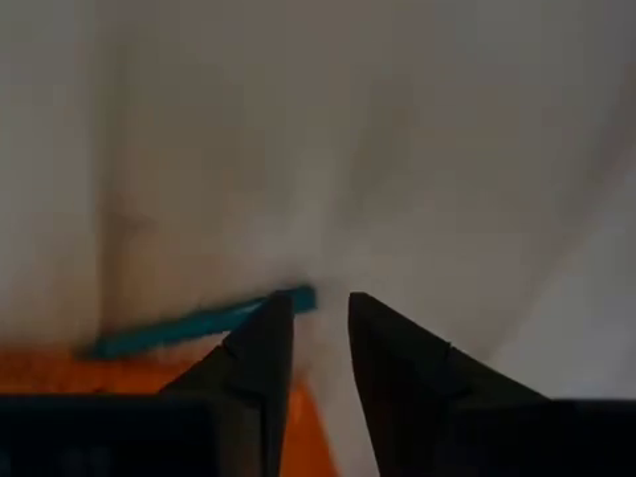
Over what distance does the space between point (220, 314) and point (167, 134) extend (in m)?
0.063

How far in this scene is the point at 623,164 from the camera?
0.415 ft

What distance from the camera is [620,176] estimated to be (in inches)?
5.06

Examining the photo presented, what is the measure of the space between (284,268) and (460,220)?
56mm

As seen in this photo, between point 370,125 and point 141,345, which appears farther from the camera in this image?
point 141,345

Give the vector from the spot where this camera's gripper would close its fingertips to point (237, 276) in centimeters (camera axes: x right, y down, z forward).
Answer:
(-2.9, -0.8, 2.7)

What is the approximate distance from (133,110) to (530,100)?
0.104 metres

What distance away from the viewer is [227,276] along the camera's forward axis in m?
0.137

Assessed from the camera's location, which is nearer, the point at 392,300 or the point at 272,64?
the point at 272,64

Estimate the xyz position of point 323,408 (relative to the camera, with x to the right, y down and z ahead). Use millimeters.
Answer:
(2, 69, 173)

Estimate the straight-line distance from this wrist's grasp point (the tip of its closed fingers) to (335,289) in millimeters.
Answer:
33

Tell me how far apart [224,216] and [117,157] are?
34 mm

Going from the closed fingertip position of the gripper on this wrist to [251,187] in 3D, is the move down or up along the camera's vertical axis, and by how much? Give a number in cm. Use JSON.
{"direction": "up", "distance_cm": 3.5}

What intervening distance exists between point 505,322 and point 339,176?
0.083 m

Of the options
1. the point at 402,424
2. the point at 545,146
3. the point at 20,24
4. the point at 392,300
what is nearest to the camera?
the point at 402,424

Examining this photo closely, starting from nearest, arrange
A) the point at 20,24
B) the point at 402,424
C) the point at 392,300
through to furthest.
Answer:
the point at 402,424 → the point at 20,24 → the point at 392,300

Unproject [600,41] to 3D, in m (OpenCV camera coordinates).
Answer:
(0.069, -0.048, 0.109)

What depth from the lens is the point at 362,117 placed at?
0.114 metres

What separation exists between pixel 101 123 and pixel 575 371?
0.610 ft

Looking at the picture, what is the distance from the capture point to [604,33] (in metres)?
0.108

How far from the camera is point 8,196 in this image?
11.8cm

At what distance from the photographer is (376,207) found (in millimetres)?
128

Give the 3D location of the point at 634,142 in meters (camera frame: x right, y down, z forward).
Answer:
(0.087, -0.026, 0.123)

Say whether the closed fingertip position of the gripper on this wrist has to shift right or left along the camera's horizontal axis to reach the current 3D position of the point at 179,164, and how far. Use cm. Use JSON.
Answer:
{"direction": "left", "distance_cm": 4.1}

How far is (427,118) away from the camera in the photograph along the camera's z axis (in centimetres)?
11.6

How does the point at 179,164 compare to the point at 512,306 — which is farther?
the point at 512,306

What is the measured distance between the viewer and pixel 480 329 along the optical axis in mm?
156
